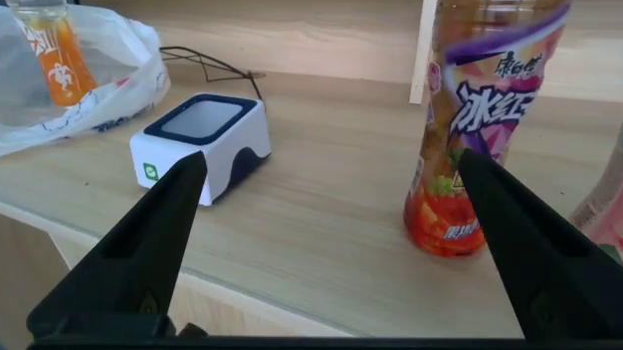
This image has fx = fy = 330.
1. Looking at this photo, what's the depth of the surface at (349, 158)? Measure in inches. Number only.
14.9
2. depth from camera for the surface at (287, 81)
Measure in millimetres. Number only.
643
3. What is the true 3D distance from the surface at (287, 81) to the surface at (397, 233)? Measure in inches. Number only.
17.8
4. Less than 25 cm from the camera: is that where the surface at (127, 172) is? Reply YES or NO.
NO
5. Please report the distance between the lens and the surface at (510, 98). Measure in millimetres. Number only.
166
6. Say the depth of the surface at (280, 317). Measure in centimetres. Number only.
21.8
